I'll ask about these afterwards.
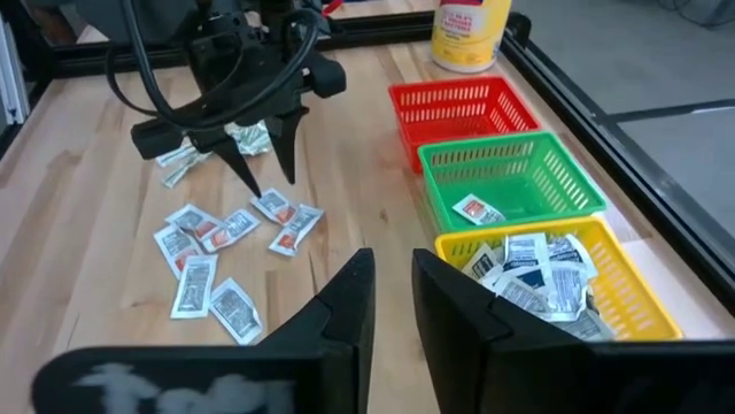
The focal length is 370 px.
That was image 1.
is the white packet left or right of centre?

left

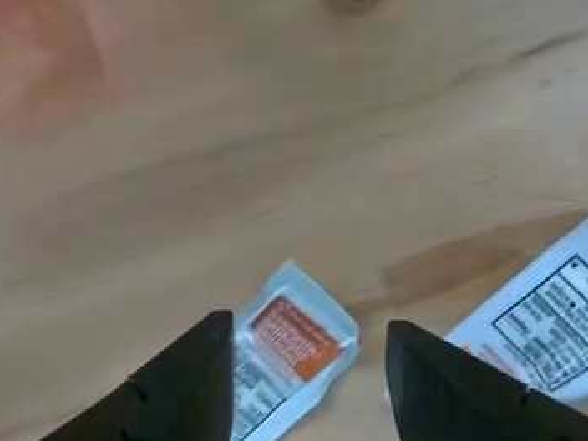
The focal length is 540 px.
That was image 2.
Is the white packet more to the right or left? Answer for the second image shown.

right

